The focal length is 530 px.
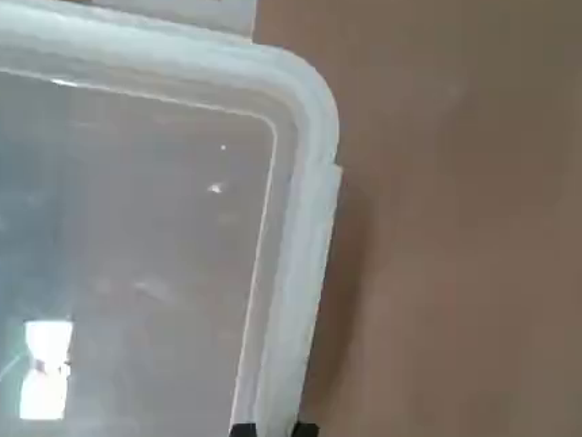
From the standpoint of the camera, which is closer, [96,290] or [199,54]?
[199,54]

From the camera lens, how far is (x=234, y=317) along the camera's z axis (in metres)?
0.230

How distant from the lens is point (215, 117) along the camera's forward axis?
21.5cm

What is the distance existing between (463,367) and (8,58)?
0.795 feet

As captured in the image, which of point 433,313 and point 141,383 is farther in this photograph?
point 433,313

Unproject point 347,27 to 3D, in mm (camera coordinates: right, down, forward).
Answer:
(26, -88, 249)

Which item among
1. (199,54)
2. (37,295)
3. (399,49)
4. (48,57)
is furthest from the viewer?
(399,49)

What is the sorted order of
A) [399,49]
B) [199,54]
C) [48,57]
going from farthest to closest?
[399,49] > [48,57] > [199,54]

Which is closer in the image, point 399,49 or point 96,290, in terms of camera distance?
point 96,290

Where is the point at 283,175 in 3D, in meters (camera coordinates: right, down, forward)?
(-0.003, -0.018, 0.220)

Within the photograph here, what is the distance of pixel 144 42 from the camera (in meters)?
0.142

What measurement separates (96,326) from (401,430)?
0.162 m

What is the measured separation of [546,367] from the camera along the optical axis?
0.867ft

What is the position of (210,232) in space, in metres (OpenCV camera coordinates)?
(-0.034, 0.006, 0.225)

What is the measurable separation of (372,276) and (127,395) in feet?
0.419

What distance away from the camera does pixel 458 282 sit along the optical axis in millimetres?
260

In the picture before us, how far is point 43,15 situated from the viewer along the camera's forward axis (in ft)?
0.459

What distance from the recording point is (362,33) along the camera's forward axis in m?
0.249

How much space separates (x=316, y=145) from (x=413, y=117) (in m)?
0.124

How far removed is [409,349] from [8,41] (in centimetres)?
21.3

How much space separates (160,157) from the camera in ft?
0.714

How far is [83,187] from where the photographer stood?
0.215 m

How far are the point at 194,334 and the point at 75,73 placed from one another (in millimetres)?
115
